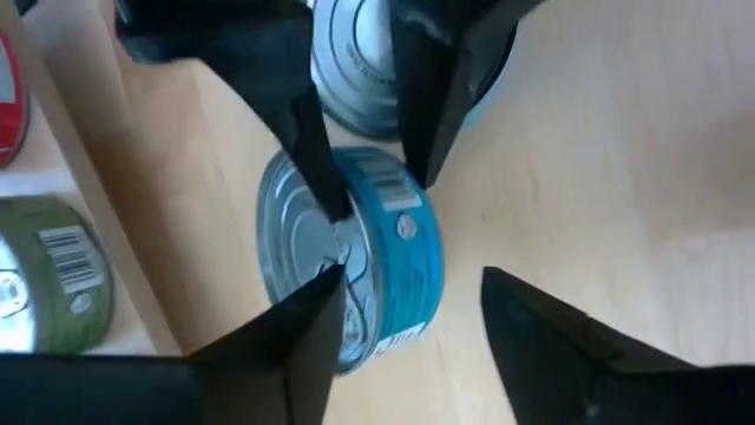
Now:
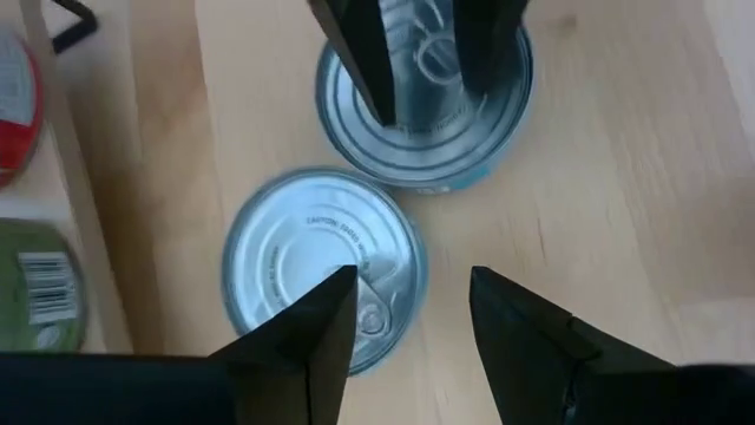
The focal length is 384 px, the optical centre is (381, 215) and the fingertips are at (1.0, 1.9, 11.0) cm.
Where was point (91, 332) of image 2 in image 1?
[119, 295]
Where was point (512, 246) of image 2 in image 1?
[505, 195]
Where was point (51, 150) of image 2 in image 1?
[42, 122]
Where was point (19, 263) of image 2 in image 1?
[41, 242]
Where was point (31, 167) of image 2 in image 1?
[26, 142]
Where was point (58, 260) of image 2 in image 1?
[75, 233]
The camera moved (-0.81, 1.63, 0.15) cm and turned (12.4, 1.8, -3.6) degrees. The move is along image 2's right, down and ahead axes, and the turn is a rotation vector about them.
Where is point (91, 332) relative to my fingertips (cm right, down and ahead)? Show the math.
Same point in image 1: (119, 295)
Lens distortion: small
Without the rotation = (119, 295) rotated by (-12.4, -1.8, 3.6) degrees = (74, 371)
Shift in y = 371 - 332 = 39 px
Pixels from centre = 371 - 215 = 156 px
Depth = (focal length · move down - pixels from centre · move ahead) / shift = (384 · 1.63 - 156 · 0.15) / 39 = (625.92 - 23.4) / 39 = 602.52 / 39 = 15.4 cm
Right of the camera ≈ -11.8 cm
Down from the camera ≈ 4.8 cm
From the fingertips = (right, down, depth) - fingertips = (-11.8, 4.8, 15.4) - (1.0, 1.9, 11.0) = (-12.8, 2.9, 4.4) cm
Is that point where the fingertips would close? no
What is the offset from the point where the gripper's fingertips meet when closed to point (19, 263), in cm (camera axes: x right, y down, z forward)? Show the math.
Same point in image 1: (41, 242)
Lens distortion: small
Without the rotation = (41, 242) rotated by (-12.4, -1.8, 3.6) degrees = (3, 307)
Shift in y = 307 - 263 = 44 px
Pixels from centre = 307 - 215 = 92 px
Depth = (focal length · move down - pixels from centre · move ahead) / shift = (384 · 1.63 - 92 · 0.15) / 44 = (625.92 - 13.8) / 44 = 612.12 / 44 = 13.9 cm
Right of the camera ≈ -13.3 cm
Down from the camera ≈ 1.8 cm
From the fingertips = (right, down, depth) - fingertips = (-13.3, 1.8, 13.9) - (1.0, 1.9, 11.0) = (-14.3, -0.1, 2.9) cm
Is that point where the fingertips would close? no
